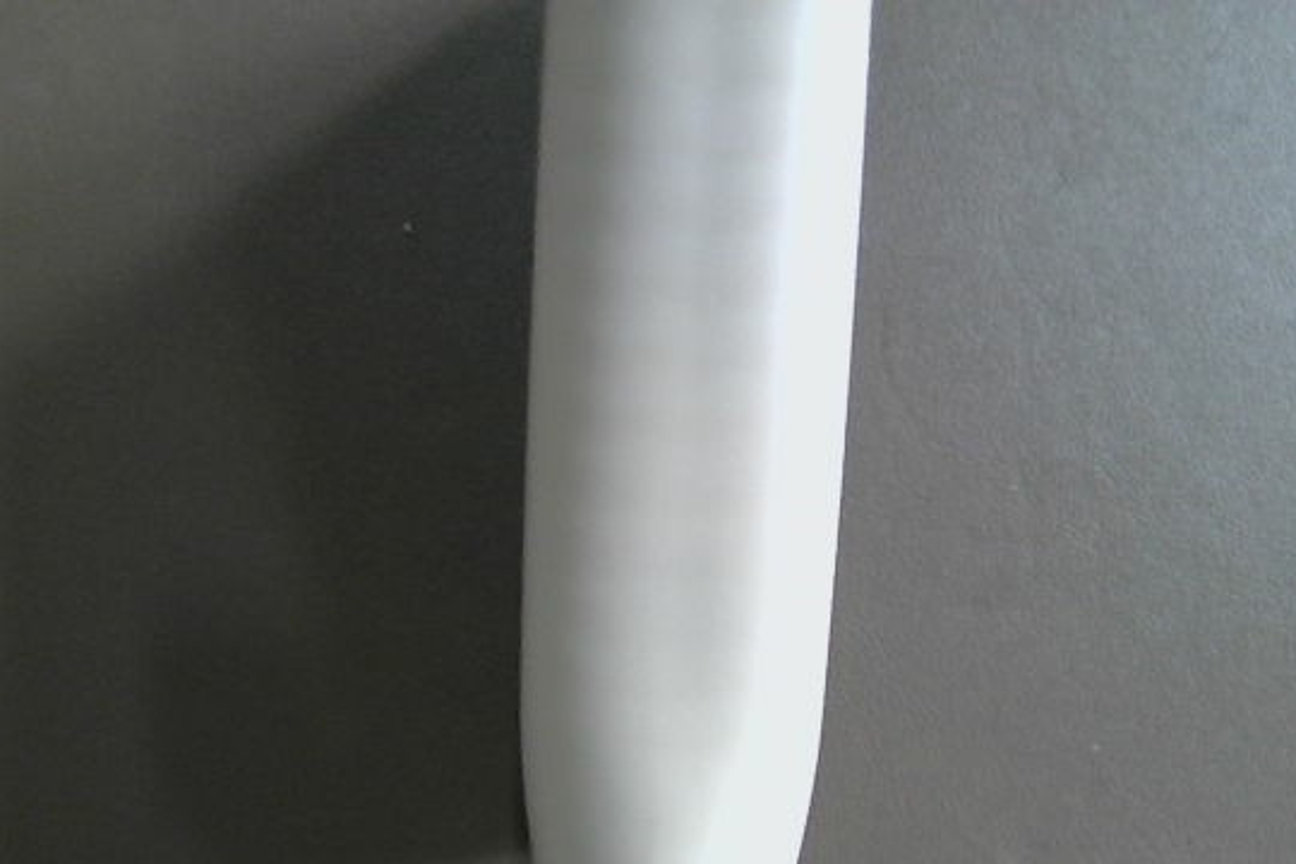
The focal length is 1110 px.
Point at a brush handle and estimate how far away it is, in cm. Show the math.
Position in the image: (699, 193)
Endpoints: (527, 566), (831, 581)
Apparent size = √((831 − 527)² + (581 − 566)²) = 304 px
Physical size ≈ 3.6 cm
Distance = focal length × physical size ÷ apparent size = 1110 × 3.6 ÷ 304 = 13.1 cm
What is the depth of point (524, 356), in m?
0.193
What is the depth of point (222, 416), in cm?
19.2
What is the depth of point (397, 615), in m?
0.195
